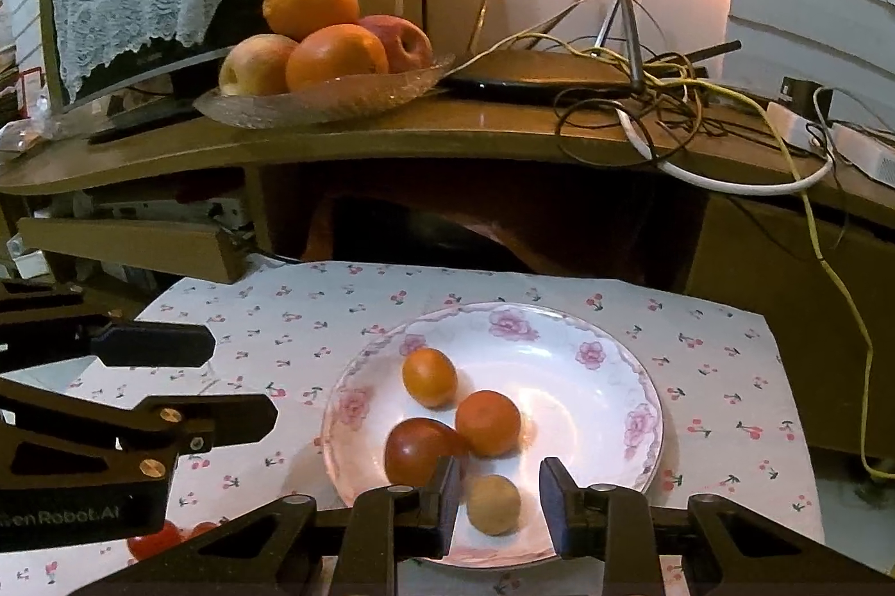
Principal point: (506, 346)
Query: Give three numbers, x, y, z, in millimeters: the position of the tangerine relative to the camera, with axes x right, y forward, z up.
Result: (-7, 246, -36)
